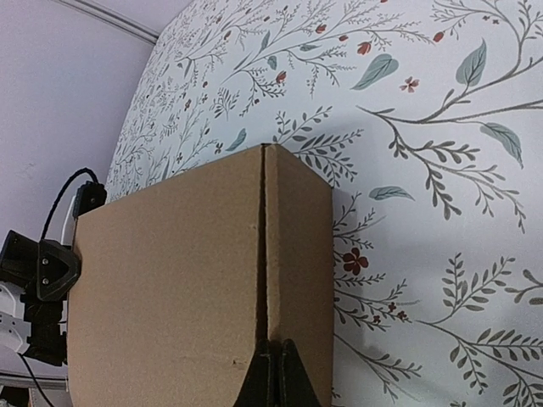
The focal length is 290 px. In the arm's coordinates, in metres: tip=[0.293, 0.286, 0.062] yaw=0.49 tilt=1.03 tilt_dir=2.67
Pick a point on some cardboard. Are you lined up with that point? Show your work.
Cardboard: at (209, 262)
Where the gripper would land if it went straight down: (354, 332)
Offset right in the picture ≈ -0.035 m
Offset up in the picture ≈ 0.036 m
Picture right, in the arm's axes = (cos(yaw), sin(yaw)) = (cos(0.49), sin(0.49)) = (0.882, 0.471)
Picture up, in the arm's axes = (-sin(yaw), cos(yaw)) = (-0.471, 0.882)
Move = offset right · picture right + offset up · picture up = -0.035 · (0.882, 0.471) + 0.036 · (-0.471, 0.882) = (-0.048, 0.015) m
Goal = tip + move = (0.293, 0.286) + (-0.048, 0.015) = (0.245, 0.301) m
Distance to move = √((-0.048)² + 0.015²) = 0.050 m
Lined up (within 0.02 m)? 0.050 ≥ 0.02, so no
